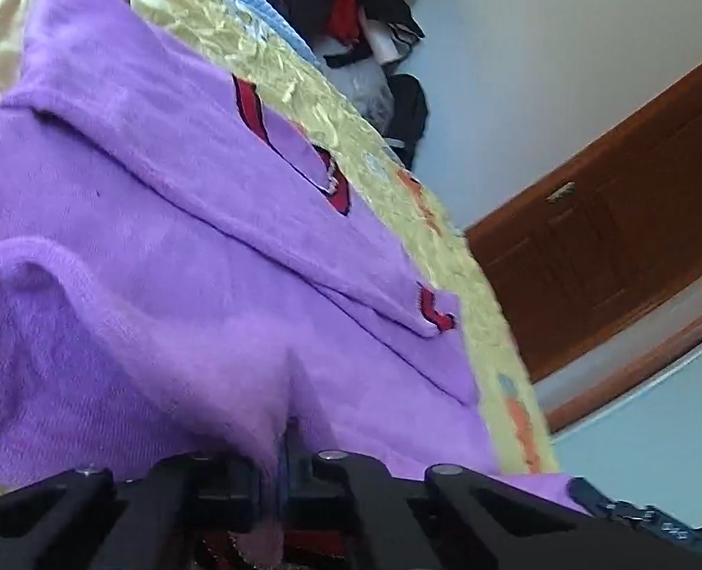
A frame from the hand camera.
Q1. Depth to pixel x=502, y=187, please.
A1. That's 2.34 m.

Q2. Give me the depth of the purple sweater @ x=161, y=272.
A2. The camera is 0.22 m from the purple sweater @ x=161, y=272.

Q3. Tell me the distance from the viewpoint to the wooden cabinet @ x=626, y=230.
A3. Close to 2.31 m.

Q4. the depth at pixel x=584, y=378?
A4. Looks like 2.53 m.

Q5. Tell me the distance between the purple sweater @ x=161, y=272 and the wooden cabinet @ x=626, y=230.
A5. I get 2.55 m.

